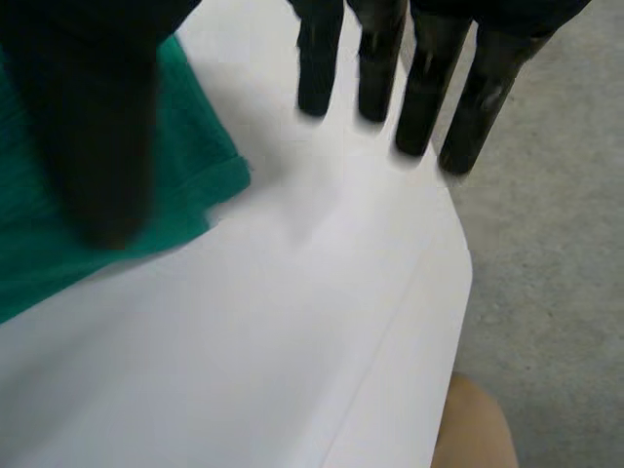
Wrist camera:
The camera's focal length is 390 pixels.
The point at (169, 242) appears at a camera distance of 15.6 cm.
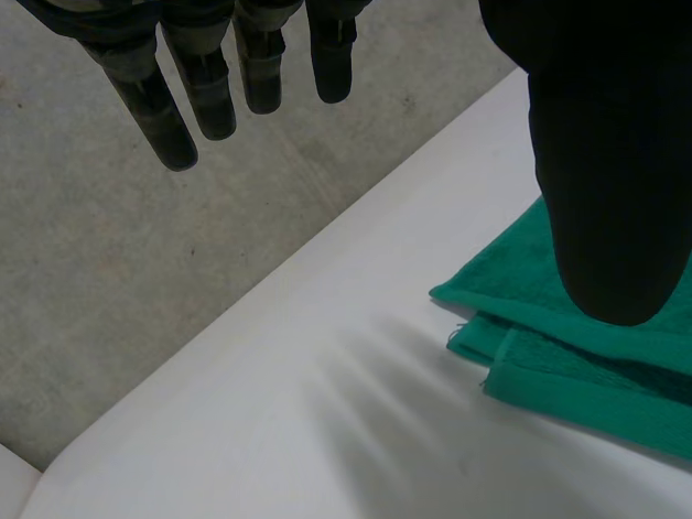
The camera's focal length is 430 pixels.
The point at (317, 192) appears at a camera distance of 68.7 cm.
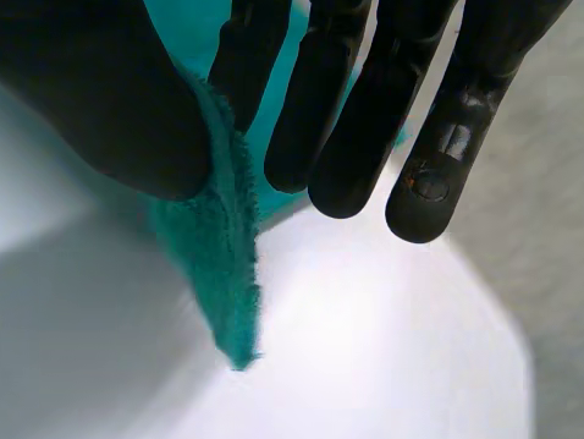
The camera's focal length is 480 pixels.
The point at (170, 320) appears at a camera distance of 24.3 cm.
